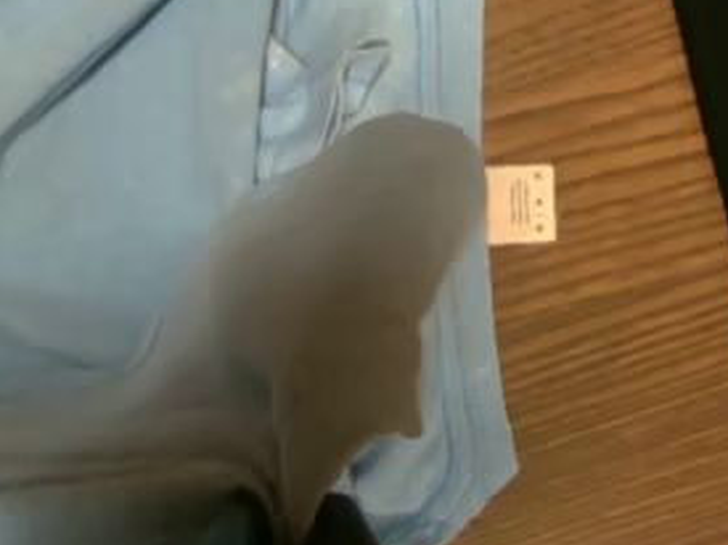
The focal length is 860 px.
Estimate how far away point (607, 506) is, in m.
0.29
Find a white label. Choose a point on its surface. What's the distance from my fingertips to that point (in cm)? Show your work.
Where the fingertips would meet: pixel (284, 541), depth ≈ 9.5 cm
White label: pixel (520, 181), depth ≈ 28.9 cm
Forward = object depth − fingertip depth = 28.9 − 9.5 = 19.4 cm
Right of the fingertips ≈ 7.9 cm
Down from the fingertips ≈ -5.0 cm
Total distance = √(forward² + right² + down²) = √(19.4² + 7.9² + (-5.0)²) = 21.5 cm
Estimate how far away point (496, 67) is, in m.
0.29
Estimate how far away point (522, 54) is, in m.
0.29
